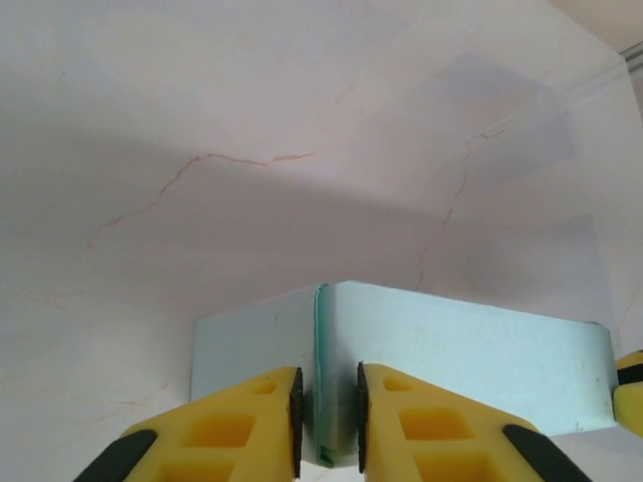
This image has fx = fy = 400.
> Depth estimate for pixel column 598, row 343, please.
16.6 cm.
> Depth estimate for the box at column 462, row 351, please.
11.7 cm.
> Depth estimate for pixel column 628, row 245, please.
46.8 cm.
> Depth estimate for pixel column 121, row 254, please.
16.4 cm.
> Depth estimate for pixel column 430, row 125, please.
30.2 cm.
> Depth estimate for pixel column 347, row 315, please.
9.6 cm.
